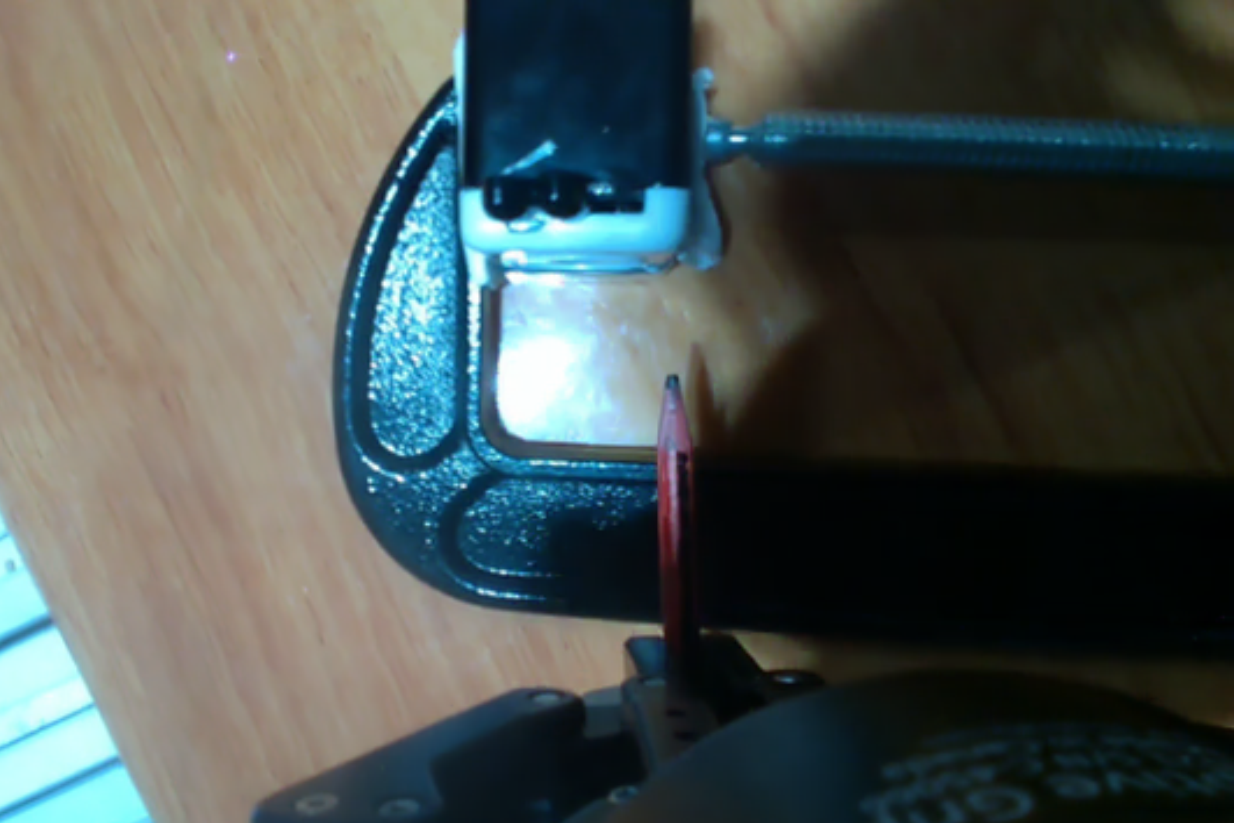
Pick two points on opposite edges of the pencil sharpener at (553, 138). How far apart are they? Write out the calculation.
Real size ~ 4.8 cm
Opposite edges: (459, 144), (702, 130)
Size in pixels = sqrt((702 - 459)**2 + (144 - 130)**2) = 243 px
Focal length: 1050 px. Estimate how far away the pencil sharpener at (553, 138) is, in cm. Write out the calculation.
Depth = focal length * real size / size in pixels = 1050 * 4.8 / 243 = 20.7 cm
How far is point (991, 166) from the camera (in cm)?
26.0
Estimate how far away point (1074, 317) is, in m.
0.274
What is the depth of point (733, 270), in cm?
28.3
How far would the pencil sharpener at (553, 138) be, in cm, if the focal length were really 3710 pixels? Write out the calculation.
Depth = focal length * real size / size in pixels = 3710 * 4.8 / 243 = 73.3 cm
